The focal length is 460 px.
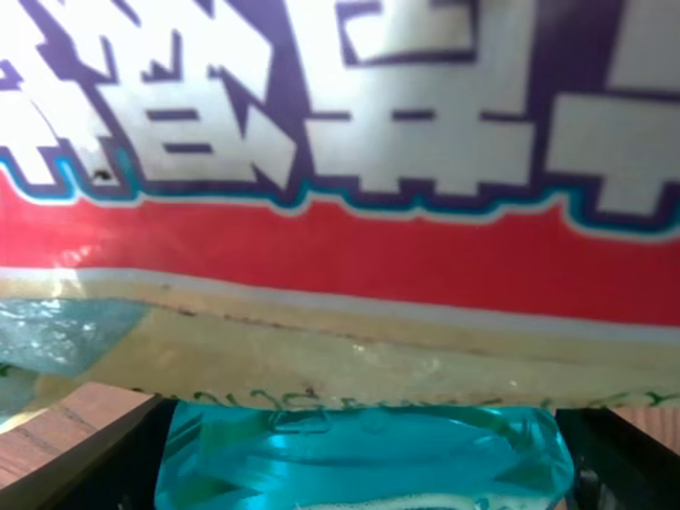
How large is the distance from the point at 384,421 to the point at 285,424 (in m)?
0.015

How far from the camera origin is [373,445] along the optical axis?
0.071 metres

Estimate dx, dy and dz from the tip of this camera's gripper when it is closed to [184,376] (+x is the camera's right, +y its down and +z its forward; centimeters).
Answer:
(-2.0, -2.1, -4.7)

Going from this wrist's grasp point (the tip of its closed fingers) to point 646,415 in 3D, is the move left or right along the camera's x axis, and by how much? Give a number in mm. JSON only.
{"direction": "right", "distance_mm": 91}

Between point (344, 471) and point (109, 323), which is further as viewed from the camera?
point (344, 471)

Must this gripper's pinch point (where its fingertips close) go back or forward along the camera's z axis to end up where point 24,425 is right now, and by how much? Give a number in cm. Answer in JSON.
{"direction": "forward", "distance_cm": 1.9}

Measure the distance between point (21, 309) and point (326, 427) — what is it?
0.044 meters

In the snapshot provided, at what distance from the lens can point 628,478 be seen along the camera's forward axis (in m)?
0.062

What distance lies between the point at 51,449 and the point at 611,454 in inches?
5.07

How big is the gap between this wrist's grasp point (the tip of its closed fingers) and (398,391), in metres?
0.056

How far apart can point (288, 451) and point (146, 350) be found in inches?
1.30

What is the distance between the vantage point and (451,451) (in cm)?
7.1

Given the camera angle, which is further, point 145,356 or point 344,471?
point 344,471

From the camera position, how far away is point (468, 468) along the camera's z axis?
70mm

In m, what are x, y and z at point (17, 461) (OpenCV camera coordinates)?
(-0.084, 0.054, 0.123)

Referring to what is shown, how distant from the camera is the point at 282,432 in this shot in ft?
0.235

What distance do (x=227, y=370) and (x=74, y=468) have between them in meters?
0.038

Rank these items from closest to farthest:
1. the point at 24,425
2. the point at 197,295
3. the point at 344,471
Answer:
1. the point at 197,295
2. the point at 344,471
3. the point at 24,425

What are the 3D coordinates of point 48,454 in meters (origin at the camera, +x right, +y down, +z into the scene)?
(-0.076, 0.052, 0.122)

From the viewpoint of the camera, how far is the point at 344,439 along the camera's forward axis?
7.1cm

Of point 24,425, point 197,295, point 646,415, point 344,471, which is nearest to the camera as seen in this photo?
point 197,295

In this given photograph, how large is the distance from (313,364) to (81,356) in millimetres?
25

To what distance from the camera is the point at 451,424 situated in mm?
72

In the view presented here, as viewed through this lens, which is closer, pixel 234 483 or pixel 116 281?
pixel 116 281

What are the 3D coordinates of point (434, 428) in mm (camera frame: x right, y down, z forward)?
(15, 27, 72)

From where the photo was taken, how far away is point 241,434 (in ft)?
0.239

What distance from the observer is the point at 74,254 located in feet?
0.146
